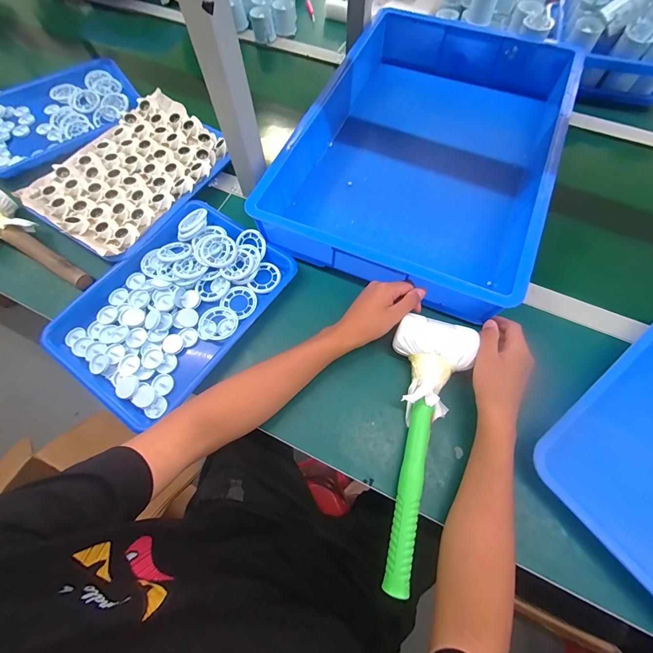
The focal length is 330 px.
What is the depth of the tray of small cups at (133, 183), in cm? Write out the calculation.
Endpoints: (59, 230), (201, 121)
Real span: about 33.5 cm
Span in the image = sqrt((201 - 59)^2 + (230 - 121)^2) = 179 px
Distance from the camera = focal length * real span / span in the image = 330 * 33.5 / 179 = 61.8 cm
